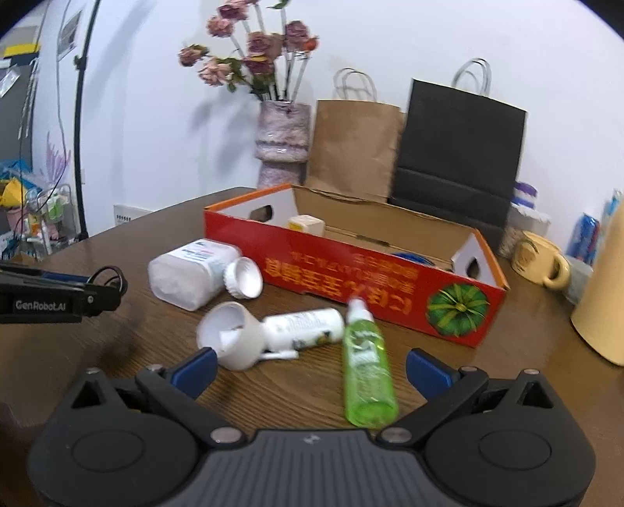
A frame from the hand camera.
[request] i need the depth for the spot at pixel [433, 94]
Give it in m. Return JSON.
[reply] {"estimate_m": 0.456}
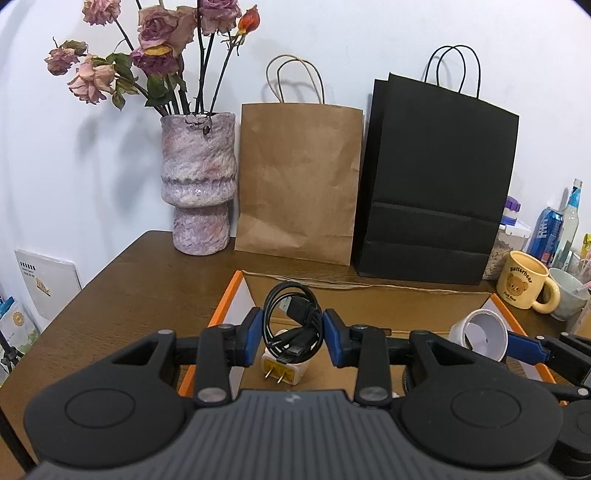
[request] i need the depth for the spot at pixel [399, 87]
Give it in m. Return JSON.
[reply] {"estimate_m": 0.330}
